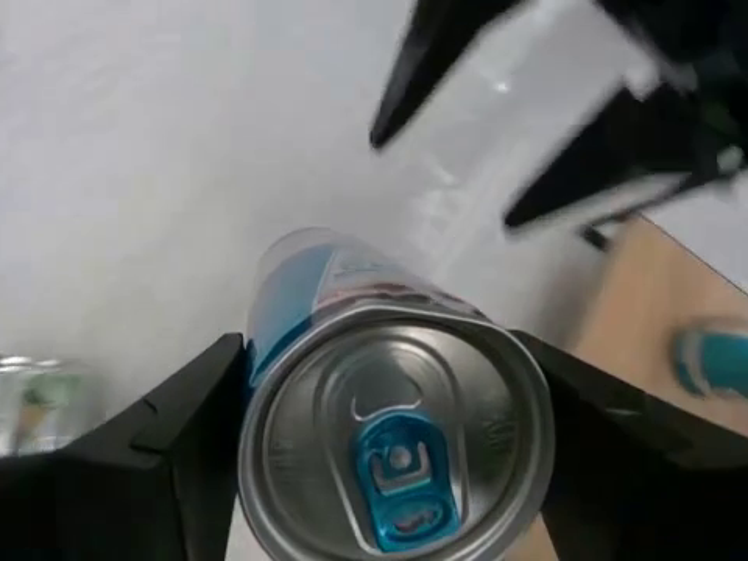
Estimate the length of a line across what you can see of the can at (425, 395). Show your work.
Real size: about 4.7 cm
Endpoints: (251, 395), (547, 395)
Apparent size = 547 - 251 = 296 px
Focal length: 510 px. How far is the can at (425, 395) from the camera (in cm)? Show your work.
Distance from the camera = focal length * real size / apparent size = 510 * 4.7 / 296 = 8.1 cm
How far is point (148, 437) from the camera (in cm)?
6.5
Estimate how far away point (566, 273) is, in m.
0.371
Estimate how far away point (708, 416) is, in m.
0.318
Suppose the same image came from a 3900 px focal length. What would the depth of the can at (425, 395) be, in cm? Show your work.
Distance from the camera = focal length * real size / apparent size = 3900 * 4.7 / 296 = 61.9 cm
